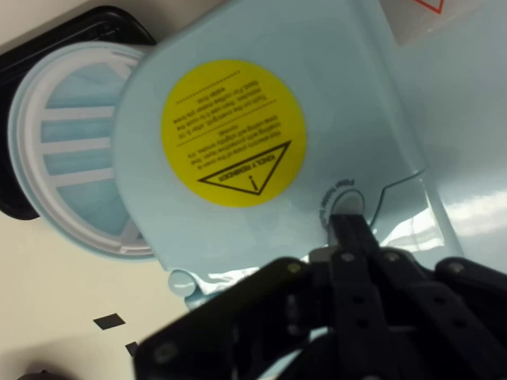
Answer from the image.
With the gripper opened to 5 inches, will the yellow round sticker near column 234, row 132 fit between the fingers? Yes
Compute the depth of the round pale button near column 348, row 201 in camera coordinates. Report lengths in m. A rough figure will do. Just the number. 0.17
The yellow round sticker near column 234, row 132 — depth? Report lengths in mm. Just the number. 169
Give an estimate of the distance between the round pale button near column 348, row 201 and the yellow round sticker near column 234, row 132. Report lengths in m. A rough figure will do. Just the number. 0.06
